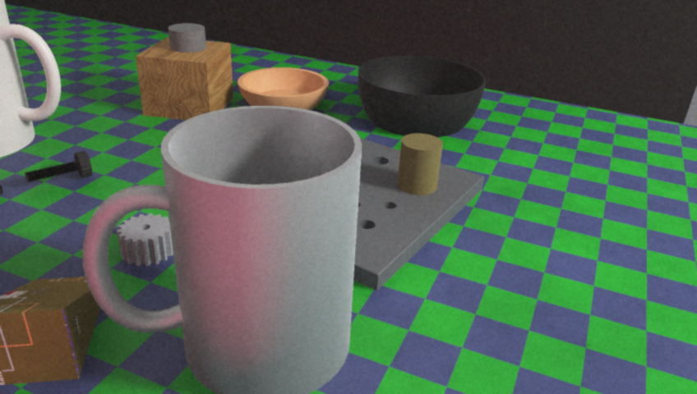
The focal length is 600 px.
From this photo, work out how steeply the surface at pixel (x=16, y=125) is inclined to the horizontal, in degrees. ~90°
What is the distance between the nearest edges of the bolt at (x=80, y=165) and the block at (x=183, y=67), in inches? ~4.5 in
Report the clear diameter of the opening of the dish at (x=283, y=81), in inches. ~3.2 in
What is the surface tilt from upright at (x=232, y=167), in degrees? ~0°
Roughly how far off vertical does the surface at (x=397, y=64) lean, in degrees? ~4°
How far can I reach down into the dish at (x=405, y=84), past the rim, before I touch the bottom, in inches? ~1.6 in
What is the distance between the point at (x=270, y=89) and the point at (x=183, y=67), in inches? ~4.6 in
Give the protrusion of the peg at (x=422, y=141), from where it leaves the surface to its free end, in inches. ~1.4 in
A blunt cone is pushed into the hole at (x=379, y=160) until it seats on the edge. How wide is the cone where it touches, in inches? ~0.6 in
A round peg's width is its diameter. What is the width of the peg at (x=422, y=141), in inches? ~1.1 in
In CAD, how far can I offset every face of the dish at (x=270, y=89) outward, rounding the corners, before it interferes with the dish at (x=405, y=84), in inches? ~1.3 in
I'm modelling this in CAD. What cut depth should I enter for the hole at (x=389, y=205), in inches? ~0.2 in
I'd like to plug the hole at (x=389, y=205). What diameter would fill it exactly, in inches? ~0.4 in
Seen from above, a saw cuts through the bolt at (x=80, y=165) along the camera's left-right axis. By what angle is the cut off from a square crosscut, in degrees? ~51°
